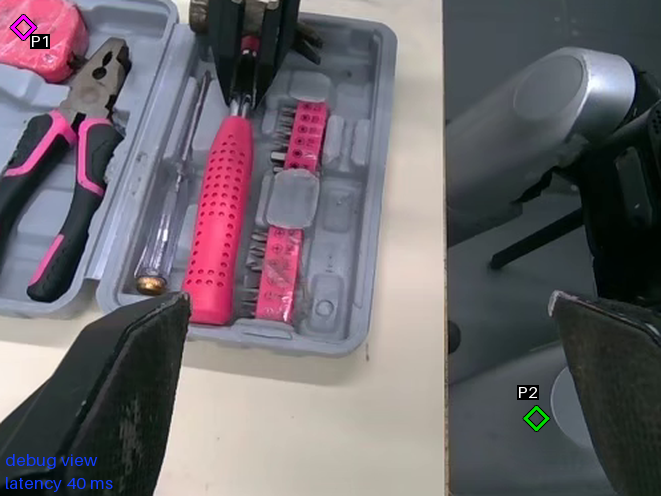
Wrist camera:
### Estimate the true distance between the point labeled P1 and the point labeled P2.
37.1 cm

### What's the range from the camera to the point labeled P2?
31.2 cm

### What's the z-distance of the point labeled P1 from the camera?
28.9 cm

